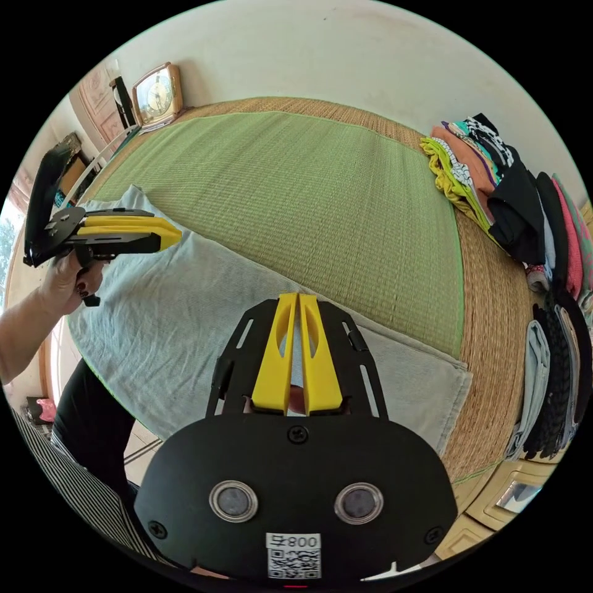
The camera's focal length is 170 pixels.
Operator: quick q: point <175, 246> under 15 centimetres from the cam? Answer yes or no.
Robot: no
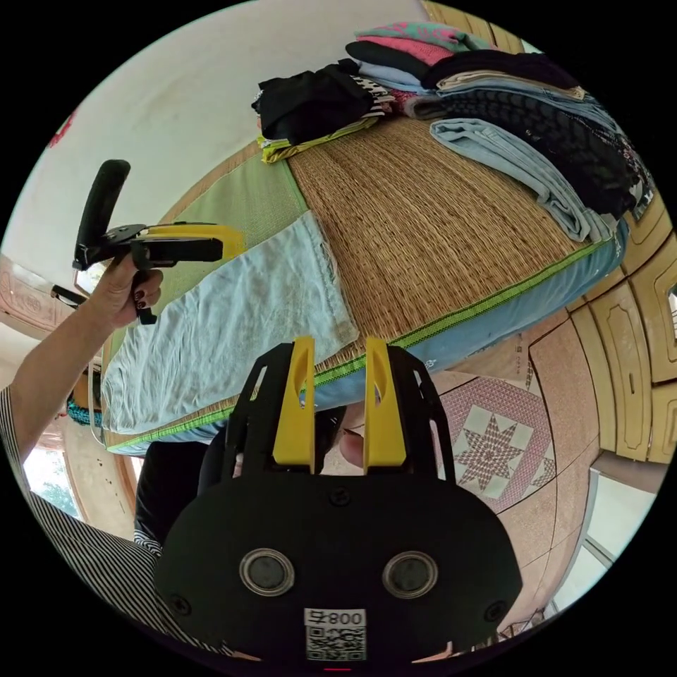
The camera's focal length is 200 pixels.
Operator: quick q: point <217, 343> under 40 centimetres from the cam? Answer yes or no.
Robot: yes
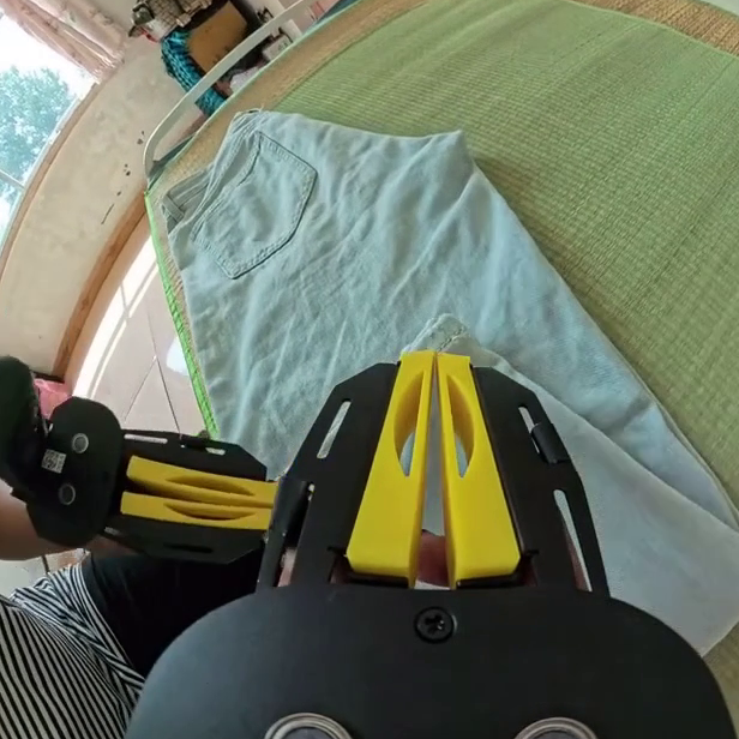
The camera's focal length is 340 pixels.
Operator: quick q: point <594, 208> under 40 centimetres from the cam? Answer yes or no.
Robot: yes
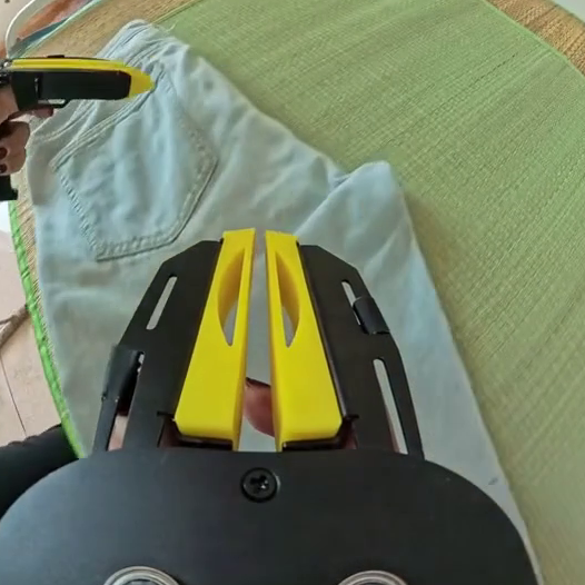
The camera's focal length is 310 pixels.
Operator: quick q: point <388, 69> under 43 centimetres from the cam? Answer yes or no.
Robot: yes
